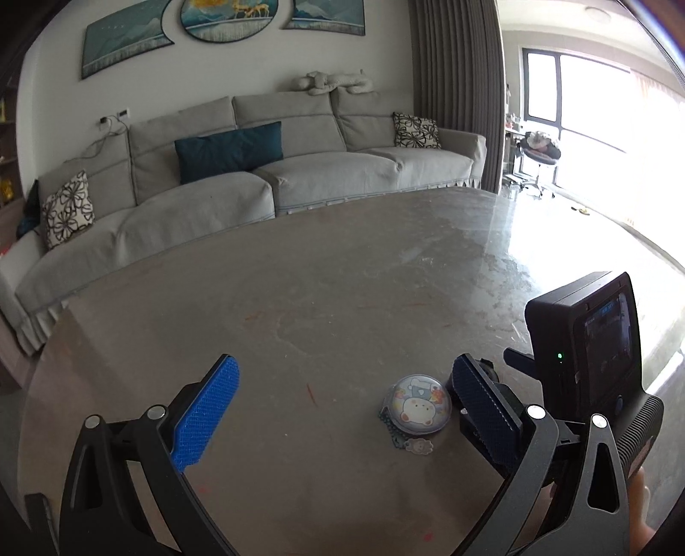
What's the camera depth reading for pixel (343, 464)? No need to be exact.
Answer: 16 cm
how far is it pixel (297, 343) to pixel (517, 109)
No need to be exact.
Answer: 416 cm
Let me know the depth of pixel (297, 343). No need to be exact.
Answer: 27 cm
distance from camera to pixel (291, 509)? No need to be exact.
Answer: 13 cm
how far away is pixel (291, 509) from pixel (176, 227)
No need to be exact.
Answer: 109 cm
